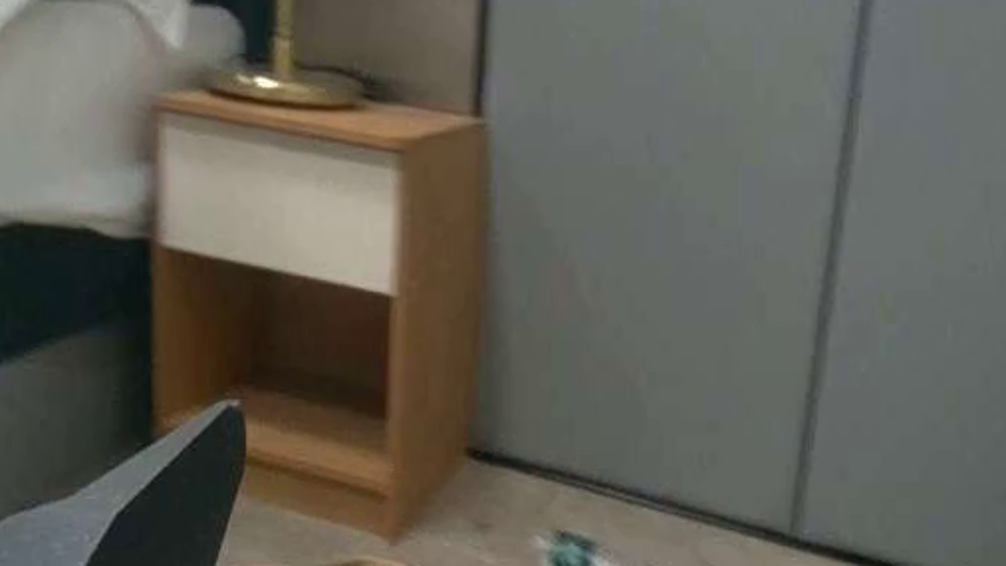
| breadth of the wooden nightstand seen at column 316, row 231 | 49.6 cm. |
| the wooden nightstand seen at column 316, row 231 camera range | 133.6 cm. |
